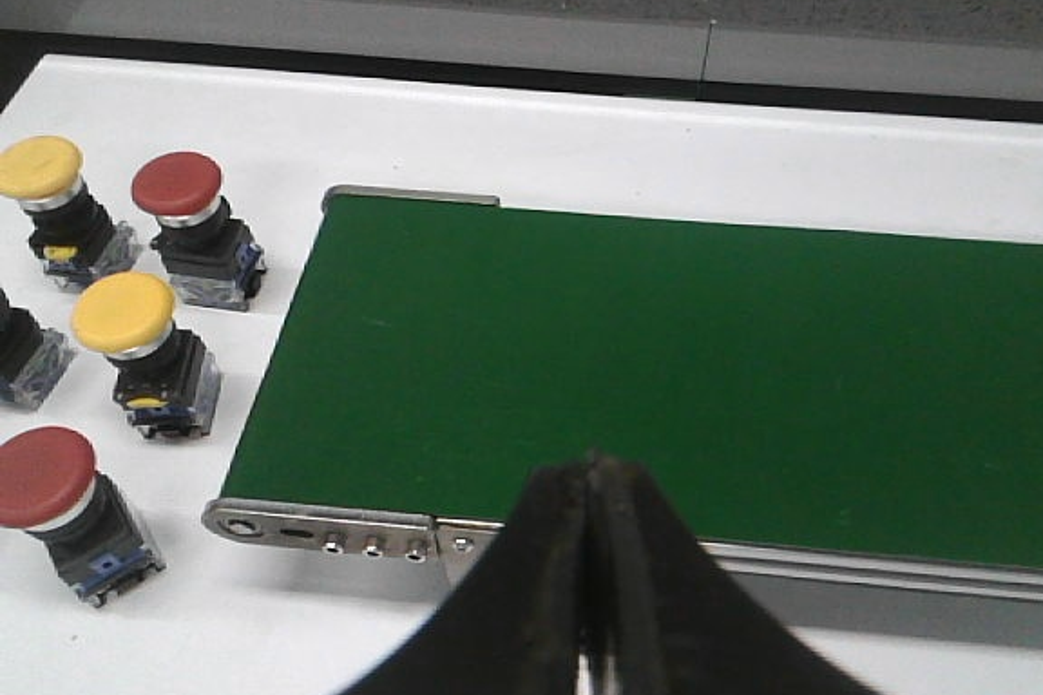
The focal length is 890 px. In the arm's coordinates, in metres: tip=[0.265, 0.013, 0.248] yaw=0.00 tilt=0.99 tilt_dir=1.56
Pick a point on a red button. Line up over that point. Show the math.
Red button: at (49, 460)
Spot straight below the gripper: below the picture
Gap right in the picture ≈ -0.173 m
Gap up in the picture ≈ 0.102 m
Picture right, in the arm's axes = (cos(yaw), sin(yaw)) = (cos(0.00), sin(0.00)) = (1.000, 0.000)
Picture up, in the arm's axes = (-sin(yaw), cos(yaw)) = (0.000, 1.000)
Move = gap right · picture right + gap up · picture up = -0.173 · (1.000, 0.000) + 0.102 · (0.000, 1.000) = (-0.173, 0.102) m
New position = tip + move = (0.265, 0.013) + (-0.173, 0.102) = (0.092, 0.115) m
Distance to move = √((-0.173)² + 0.102²) = 0.201 m
Already lined up (within 0.02 m)? 0.201 ≥ 0.02, so no
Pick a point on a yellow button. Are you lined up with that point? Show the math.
Yellow button: at (122, 314)
Spot straight below the gripper: below the picture
Gap right in the picture ≈ -0.168 m
Gap up in the picture ≈ 0.165 m
Picture right, in the arm's axes = (cos(yaw), sin(yaw)) = (cos(0.00), sin(0.00)) = (1.000, 0.000)
Picture up, in the arm's axes = (-sin(yaw), cos(yaw)) = (0.000, 1.000)
Move = gap right · picture right + gap up · picture up = -0.168 · (1.000, 0.000) + 0.165 · (0.000, 1.000) = (-0.168, 0.165) m
New position = tip + move = (0.265, 0.013) + (-0.168, 0.165) = (0.097, 0.178) m
Distance to move = √((-0.168)² + 0.165²) = 0.235 m
Lined up (within 0.02 m)? 0.235 ≥ 0.02, so no
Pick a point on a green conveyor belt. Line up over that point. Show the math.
Green conveyor belt: at (918, 397)
Spot straight below the gripper: below the picture
Gap right in the picture ≈ 0.137 m
Gap up in the picture ≈ 0.138 m
Picture right, in the arm's axes = (cos(yaw), sin(yaw)) = (cos(0.00), sin(0.00)) = (1.000, 0.000)
Picture up, in the arm's axes = (-sin(yaw), cos(yaw)) = (0.000, 1.000)
Move = gap right · picture right + gap up · picture up = 0.137 · (1.000, 0.000) + 0.138 · (0.000, 1.000) = (0.137, 0.138) m
New position = tip + move = (0.265, 0.013) + (0.137, 0.138) = (0.402, 0.151) m
Distance to move = √(0.137² + 0.138²) = 0.194 m
Already lined up (within 0.02 m)? 0.194 ≥ 0.02, so no
